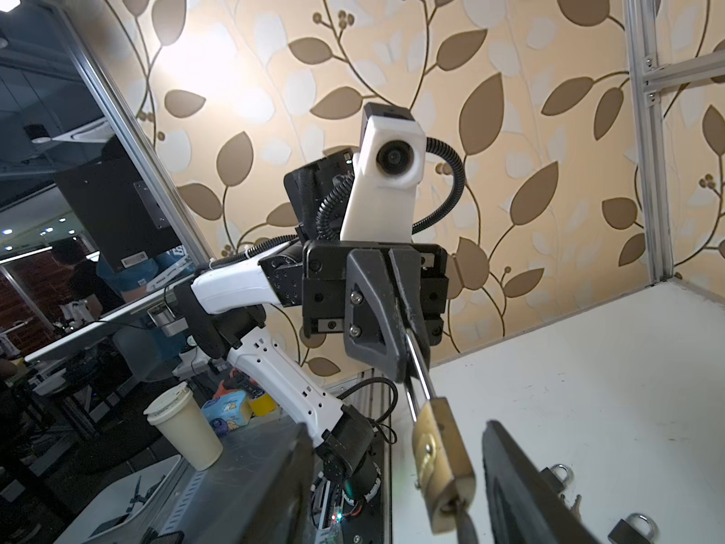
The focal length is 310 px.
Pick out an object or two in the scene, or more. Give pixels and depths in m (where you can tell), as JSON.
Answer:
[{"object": "key", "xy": [464, 520], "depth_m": 0.065}, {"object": "brass padlock", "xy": [445, 463]}]

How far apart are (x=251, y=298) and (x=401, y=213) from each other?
0.860ft

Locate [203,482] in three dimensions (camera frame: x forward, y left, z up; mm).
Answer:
(764, 358, -452)

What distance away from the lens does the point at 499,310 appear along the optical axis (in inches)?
30.14

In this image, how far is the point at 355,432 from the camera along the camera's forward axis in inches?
20.04

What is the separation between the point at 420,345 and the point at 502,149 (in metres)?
0.64

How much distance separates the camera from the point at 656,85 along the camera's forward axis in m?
0.53

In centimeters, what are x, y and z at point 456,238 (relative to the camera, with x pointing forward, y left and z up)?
(71.3, -23.0, 7.7)

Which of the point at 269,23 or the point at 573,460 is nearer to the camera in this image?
the point at 573,460

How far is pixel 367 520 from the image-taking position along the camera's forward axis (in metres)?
0.49

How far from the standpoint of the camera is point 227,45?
62.9 centimetres

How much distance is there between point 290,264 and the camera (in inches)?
12.55

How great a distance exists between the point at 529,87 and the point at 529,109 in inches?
1.59

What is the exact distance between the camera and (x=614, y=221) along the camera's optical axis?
2.193 ft

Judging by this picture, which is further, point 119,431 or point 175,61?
point 119,431

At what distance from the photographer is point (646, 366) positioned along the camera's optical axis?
1.617 feet

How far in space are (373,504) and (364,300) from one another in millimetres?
473

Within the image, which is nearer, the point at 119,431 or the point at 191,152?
the point at 191,152
